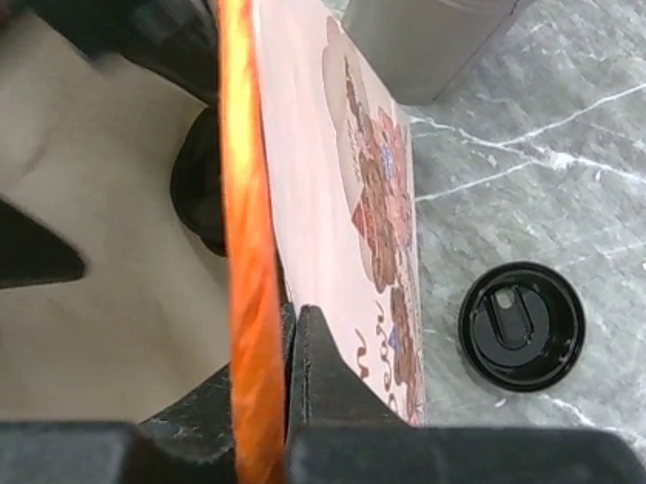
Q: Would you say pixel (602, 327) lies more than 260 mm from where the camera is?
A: yes
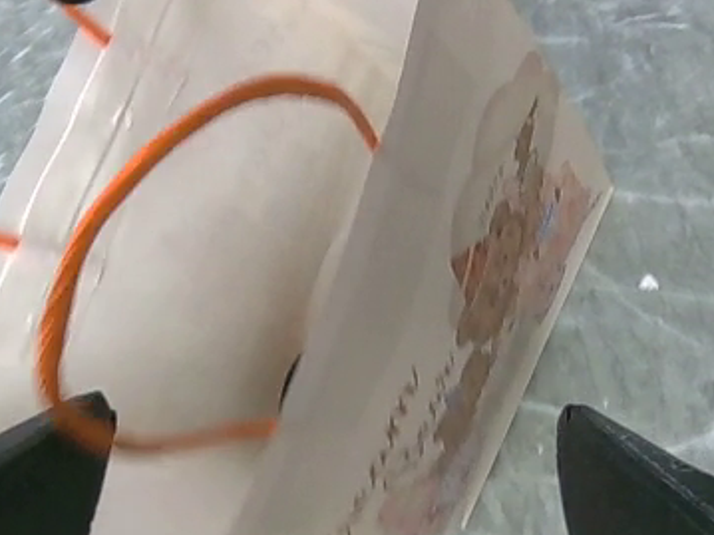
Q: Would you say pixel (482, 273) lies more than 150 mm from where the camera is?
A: yes
